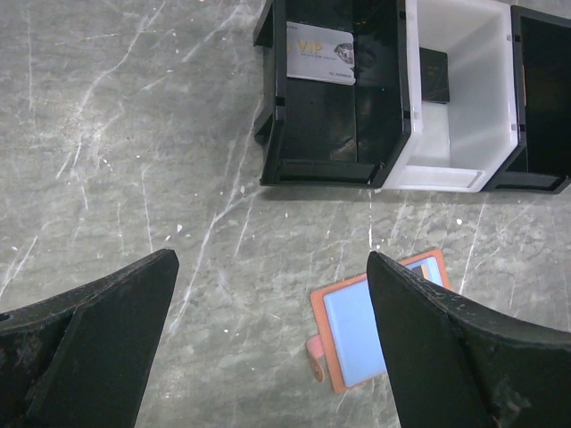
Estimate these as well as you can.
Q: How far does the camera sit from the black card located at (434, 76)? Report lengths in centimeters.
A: About 39.7 cm
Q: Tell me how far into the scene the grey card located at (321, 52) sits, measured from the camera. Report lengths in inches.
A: About 14.0 in
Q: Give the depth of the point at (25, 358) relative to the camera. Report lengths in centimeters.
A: About 6.2 cm
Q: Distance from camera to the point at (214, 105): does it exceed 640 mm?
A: Nope
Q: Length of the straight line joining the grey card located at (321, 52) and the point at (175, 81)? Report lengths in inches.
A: About 5.9 in
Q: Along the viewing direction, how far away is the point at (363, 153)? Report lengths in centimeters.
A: About 35.3 cm
